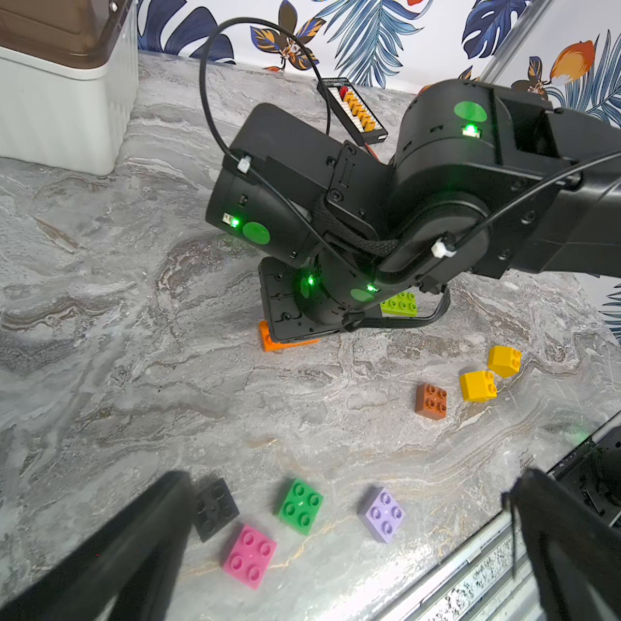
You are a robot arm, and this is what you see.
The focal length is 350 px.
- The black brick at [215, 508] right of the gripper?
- no
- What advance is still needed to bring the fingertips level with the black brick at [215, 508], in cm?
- The black brick at [215, 508]: 11.7 centimeters.
